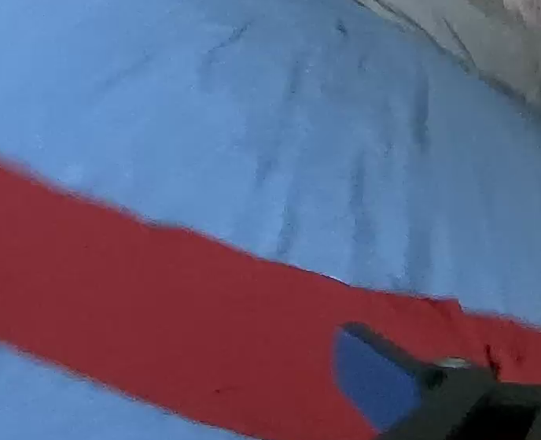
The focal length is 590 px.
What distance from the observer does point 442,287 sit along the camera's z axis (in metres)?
0.461

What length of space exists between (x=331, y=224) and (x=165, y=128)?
144mm

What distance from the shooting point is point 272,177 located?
1.495 feet

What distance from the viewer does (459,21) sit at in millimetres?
1204

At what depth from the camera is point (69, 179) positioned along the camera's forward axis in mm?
336

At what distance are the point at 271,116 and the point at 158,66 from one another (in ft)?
0.366

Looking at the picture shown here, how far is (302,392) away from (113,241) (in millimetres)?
130

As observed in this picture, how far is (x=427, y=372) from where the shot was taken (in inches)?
4.30

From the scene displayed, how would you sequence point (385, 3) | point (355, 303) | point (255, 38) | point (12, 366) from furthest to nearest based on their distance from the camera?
1. point (385, 3)
2. point (255, 38)
3. point (355, 303)
4. point (12, 366)

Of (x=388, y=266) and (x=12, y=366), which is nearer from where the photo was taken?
(x=12, y=366)

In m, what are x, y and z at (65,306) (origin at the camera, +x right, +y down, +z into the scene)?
(-0.095, 0.041, 0.262)

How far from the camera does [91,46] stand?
467 mm

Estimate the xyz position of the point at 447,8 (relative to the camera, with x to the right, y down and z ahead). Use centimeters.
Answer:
(40.6, -45.8, 121.0)

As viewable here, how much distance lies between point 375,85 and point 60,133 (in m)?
0.496

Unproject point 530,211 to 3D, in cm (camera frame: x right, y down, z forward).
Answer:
(33.6, -0.9, 70.6)

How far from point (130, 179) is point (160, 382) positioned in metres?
0.151

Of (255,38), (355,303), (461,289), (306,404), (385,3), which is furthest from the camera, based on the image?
(385,3)

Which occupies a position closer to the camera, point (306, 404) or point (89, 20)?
point (306, 404)

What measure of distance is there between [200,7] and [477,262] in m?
0.415

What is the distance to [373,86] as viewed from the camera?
74.6cm

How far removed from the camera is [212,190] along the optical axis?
401 mm

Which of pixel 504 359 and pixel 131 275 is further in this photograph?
pixel 504 359

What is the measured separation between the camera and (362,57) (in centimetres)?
83.5
